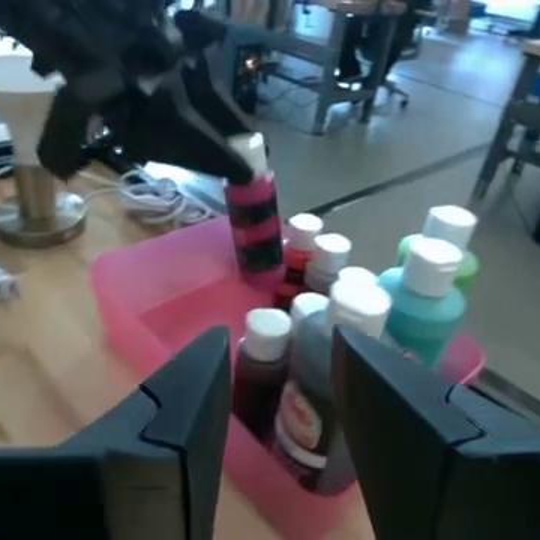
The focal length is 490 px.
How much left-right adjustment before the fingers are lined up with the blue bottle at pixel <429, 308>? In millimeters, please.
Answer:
88 to the right
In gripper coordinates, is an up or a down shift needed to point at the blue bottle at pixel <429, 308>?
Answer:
down
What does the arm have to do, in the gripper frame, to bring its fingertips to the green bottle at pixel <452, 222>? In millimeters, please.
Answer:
112 to the right; 22 down; 184 forward
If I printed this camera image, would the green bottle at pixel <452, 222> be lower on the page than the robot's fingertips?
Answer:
no
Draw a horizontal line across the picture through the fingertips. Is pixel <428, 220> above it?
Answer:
yes
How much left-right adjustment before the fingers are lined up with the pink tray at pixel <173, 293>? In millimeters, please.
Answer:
77 to the left
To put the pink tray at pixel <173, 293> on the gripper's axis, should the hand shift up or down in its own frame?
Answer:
down
